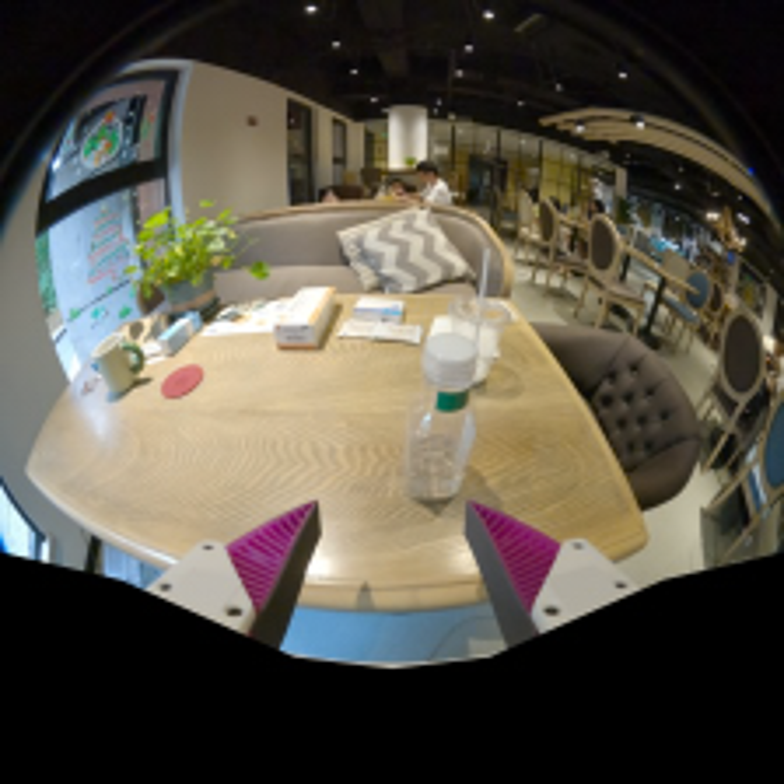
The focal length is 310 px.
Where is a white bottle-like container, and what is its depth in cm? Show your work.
Pixel: (442, 428)
Edges: (411, 416), (470, 416)
Apparent size = 470 - 411 = 59 px
Actual size ≈ 4.9 cm
Depth = focal length · actual size / apparent size = 310 · 4.9 / 59 = 25.7 cm
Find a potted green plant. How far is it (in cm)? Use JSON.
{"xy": [180, 260], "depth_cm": 48.6}
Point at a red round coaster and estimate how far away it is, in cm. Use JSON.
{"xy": [180, 383], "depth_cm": 43.2}
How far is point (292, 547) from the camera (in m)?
0.11
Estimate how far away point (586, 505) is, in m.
0.28
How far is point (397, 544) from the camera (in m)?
0.26
